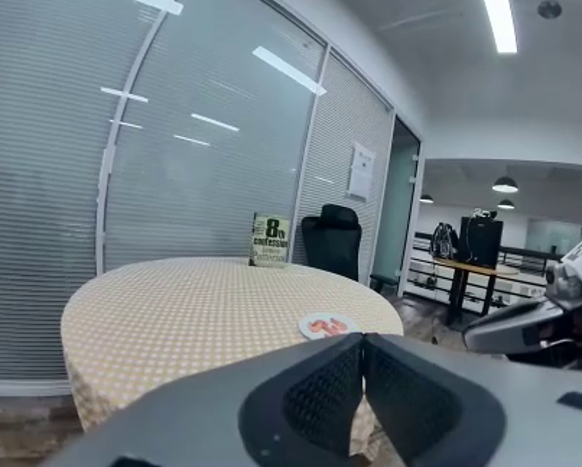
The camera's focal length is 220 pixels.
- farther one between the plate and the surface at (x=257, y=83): surface at (x=257, y=83)
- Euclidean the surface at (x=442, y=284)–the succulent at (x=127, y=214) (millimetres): succulent not found
